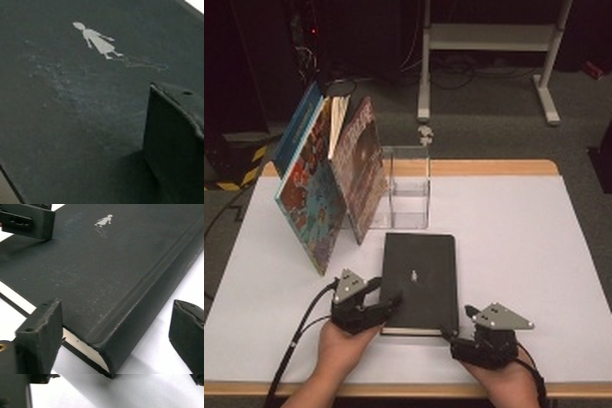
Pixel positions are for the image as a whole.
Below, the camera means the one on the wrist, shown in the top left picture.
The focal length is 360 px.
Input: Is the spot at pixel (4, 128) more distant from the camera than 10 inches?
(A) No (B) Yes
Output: A
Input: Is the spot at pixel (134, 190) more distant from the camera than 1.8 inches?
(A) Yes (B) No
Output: A
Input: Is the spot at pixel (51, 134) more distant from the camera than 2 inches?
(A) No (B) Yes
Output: B
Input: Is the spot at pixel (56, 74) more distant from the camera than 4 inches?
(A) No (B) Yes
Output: B
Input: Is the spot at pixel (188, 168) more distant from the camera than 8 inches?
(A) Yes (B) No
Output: B
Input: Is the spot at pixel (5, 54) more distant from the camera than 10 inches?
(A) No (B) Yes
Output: A
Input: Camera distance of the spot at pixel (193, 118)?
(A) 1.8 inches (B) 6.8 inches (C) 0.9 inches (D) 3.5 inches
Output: D
